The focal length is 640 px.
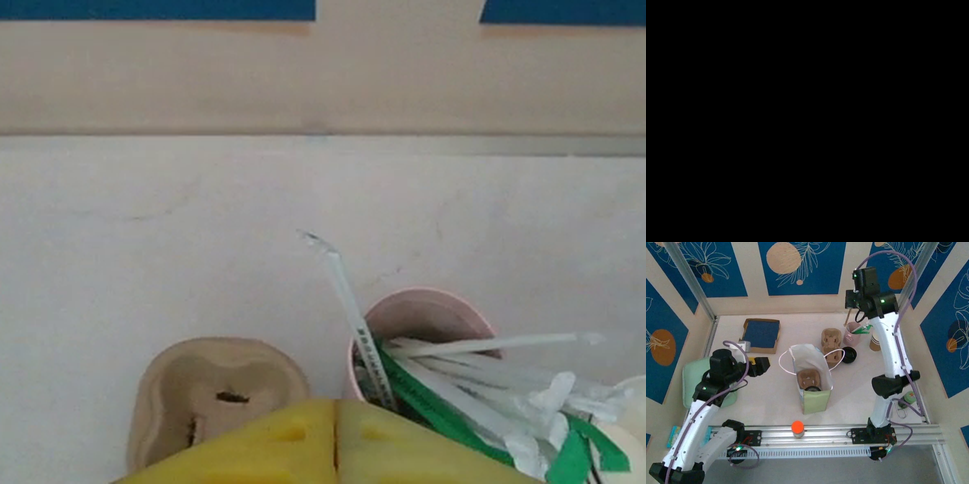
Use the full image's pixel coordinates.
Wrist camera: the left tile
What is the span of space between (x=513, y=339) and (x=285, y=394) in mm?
145

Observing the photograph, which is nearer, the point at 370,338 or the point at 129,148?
the point at 370,338

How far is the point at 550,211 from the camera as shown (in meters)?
0.561

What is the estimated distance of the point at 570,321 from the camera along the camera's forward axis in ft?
1.701

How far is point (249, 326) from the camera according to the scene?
1.683ft

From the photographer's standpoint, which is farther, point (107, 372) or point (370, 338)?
point (107, 372)

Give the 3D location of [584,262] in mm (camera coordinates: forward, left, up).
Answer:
(541, -220, -17)

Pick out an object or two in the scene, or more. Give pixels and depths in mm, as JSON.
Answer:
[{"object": "pink straw holder", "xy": [419, 309], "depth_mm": 422}]

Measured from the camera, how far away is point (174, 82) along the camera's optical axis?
54.1 centimetres

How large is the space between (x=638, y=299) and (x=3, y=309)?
513 mm

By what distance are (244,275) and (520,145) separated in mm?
286

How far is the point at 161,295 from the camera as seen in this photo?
522mm

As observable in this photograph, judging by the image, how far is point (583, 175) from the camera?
577mm

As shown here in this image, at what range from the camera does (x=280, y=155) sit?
579 mm

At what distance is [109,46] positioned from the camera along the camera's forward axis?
1.639 feet

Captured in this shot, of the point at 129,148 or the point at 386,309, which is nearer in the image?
the point at 386,309

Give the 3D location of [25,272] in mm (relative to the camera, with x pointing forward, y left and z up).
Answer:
(528, 244, -25)

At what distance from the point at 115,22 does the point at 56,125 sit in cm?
16.1
